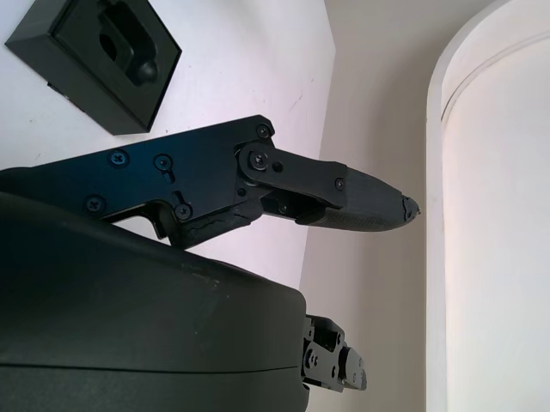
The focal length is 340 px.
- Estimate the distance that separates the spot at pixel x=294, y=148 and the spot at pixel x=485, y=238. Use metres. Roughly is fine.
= 0.39
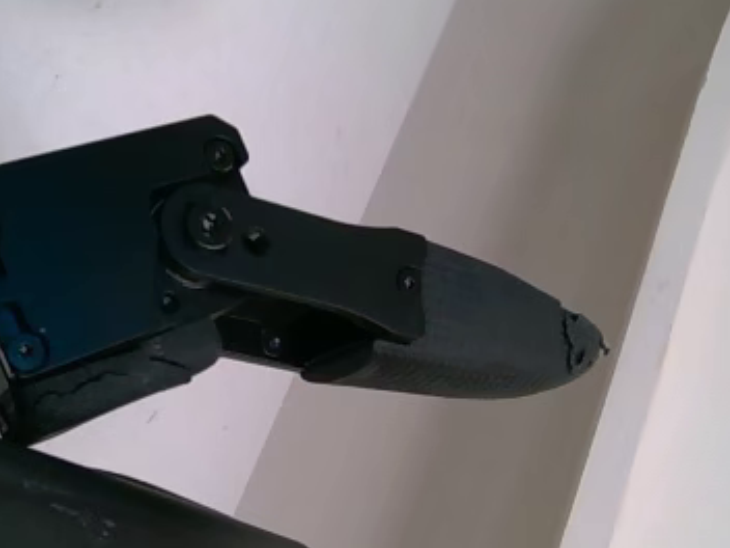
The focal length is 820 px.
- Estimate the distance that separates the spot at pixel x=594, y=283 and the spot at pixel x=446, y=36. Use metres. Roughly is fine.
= 0.30
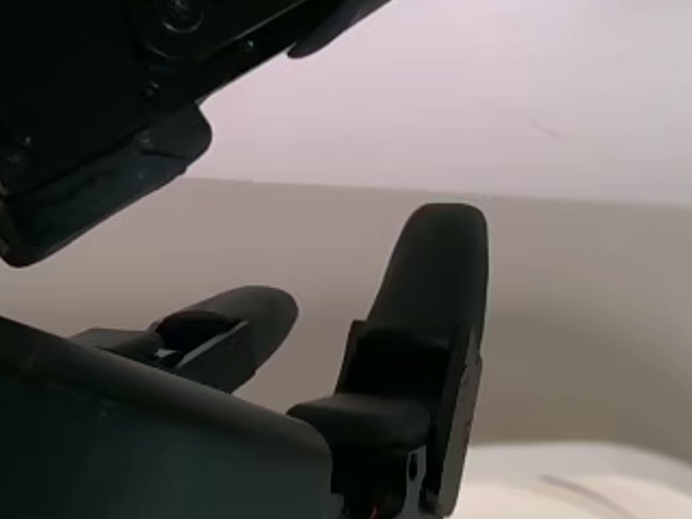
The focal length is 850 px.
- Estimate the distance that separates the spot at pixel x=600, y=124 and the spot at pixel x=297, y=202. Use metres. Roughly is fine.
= 0.27
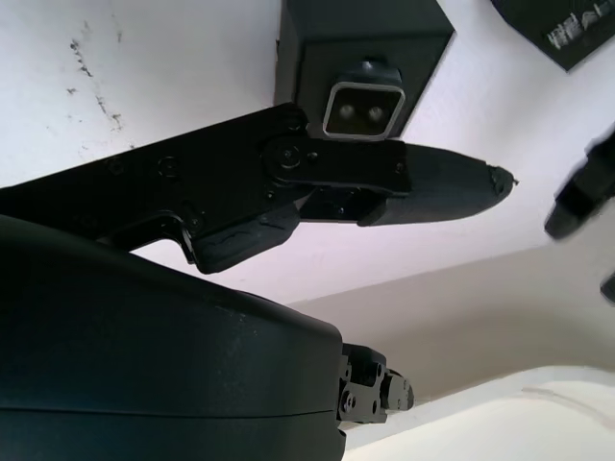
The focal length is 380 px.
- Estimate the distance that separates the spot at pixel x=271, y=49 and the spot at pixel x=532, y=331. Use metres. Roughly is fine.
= 0.79
